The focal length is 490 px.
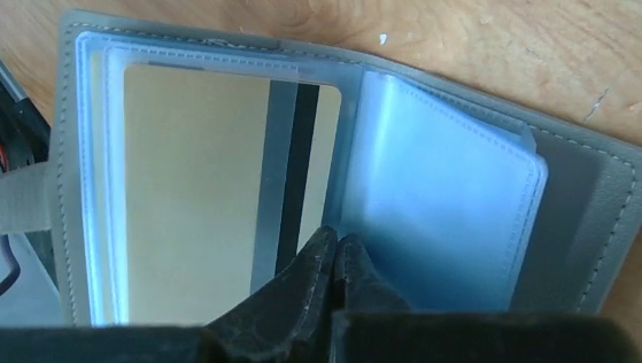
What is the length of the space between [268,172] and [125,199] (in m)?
0.039

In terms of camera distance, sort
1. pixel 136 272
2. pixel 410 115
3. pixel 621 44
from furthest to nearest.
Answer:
1. pixel 136 272
2. pixel 410 115
3. pixel 621 44

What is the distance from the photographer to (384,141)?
13.1 centimetres

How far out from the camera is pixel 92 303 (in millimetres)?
148

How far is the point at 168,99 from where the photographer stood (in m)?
0.128

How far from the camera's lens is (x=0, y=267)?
1.736 ft

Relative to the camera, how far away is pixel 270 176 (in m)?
0.140

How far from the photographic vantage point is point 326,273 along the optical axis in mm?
107

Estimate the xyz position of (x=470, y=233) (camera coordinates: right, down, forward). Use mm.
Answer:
(34, 12, 109)

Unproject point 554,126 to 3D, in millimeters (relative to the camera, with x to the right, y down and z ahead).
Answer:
(50, -12, 101)

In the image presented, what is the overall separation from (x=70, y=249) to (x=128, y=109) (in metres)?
0.044

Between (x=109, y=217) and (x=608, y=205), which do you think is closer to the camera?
(x=608, y=205)

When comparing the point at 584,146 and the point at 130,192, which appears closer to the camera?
the point at 584,146

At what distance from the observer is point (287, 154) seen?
137 millimetres

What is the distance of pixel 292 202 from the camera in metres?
0.144

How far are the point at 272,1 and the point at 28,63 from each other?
25.6 centimetres

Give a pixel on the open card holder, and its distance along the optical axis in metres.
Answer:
[580,195], 0.097 metres

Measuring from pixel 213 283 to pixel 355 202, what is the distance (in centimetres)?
5.0

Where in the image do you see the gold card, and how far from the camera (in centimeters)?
(186, 195), 13.9 centimeters
